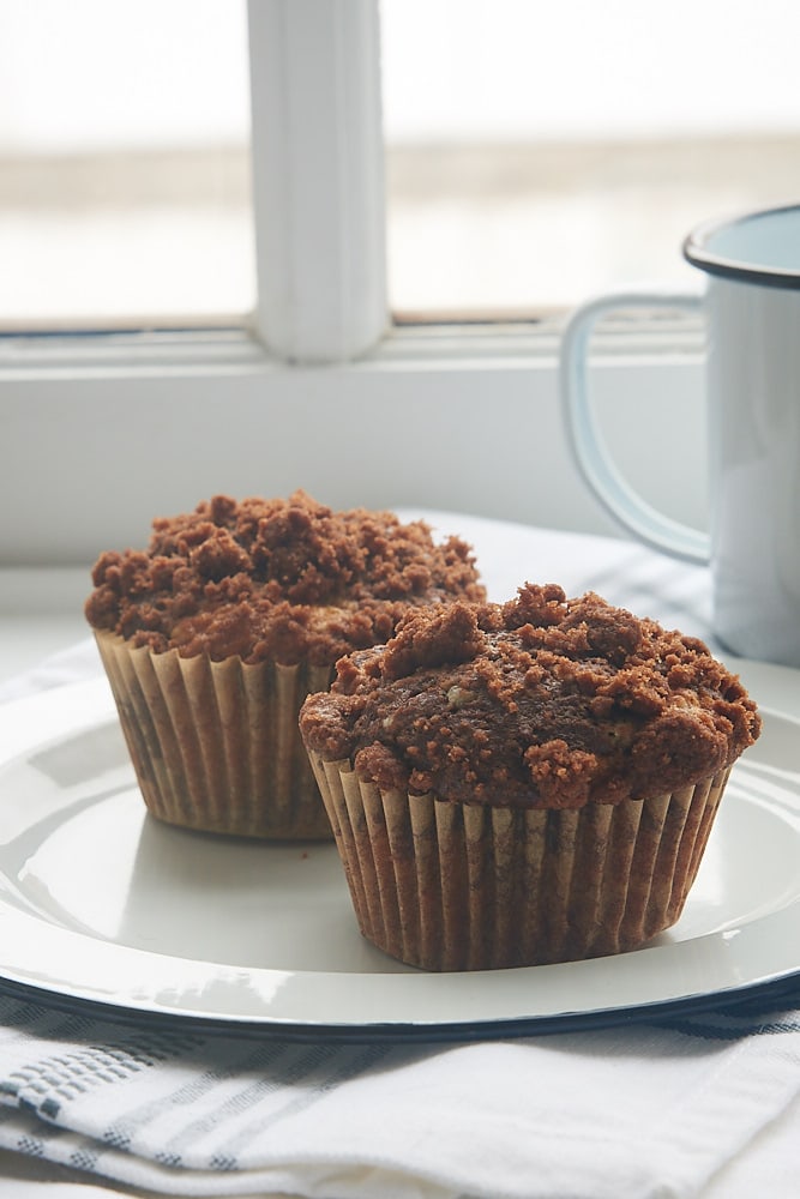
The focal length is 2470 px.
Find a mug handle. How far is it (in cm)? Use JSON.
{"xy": [595, 443], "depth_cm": 58.0}
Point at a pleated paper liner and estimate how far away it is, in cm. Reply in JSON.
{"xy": [515, 872], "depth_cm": 39.3}
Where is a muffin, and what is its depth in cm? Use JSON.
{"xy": [523, 778], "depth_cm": 38.5}
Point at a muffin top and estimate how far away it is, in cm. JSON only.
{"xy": [534, 706], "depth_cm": 39.2}
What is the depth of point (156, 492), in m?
0.642
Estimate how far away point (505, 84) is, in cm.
64.1
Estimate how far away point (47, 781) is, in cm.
47.7
